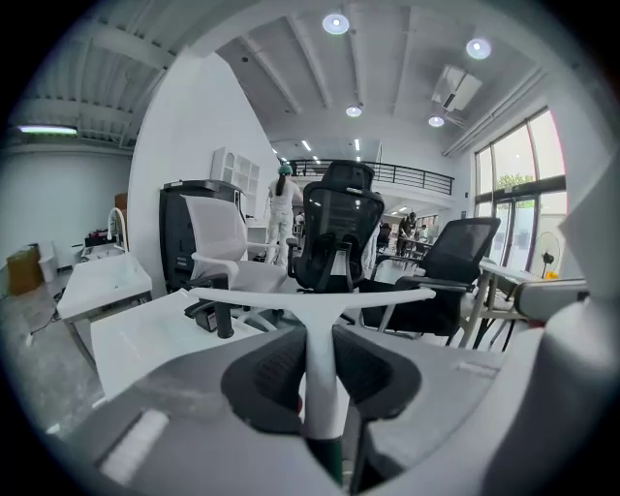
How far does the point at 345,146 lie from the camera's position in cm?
495.5

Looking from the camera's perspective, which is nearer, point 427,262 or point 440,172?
point 427,262

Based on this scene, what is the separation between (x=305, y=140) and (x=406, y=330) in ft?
22.370

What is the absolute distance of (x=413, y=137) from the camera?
3.936 meters

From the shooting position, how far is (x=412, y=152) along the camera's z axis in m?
4.146

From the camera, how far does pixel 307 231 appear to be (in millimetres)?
851

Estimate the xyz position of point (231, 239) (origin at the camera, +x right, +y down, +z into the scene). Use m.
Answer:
(-0.577, -0.077, 0.958)

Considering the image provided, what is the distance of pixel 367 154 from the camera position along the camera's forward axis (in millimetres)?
4902

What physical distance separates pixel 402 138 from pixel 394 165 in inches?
46.67

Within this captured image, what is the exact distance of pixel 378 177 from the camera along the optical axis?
15.201 ft

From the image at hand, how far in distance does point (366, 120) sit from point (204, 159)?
5476 millimetres

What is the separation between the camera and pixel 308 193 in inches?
29.45

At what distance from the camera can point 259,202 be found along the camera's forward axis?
2.942 metres

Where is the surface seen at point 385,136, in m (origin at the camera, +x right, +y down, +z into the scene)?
(2.644, -4.179, 4.196)

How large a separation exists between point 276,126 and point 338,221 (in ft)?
21.797

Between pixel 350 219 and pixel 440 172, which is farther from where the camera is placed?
pixel 440 172

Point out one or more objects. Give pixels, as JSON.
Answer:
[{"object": "long white blade", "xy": [318, 298]}]

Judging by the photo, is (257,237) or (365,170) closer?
(365,170)
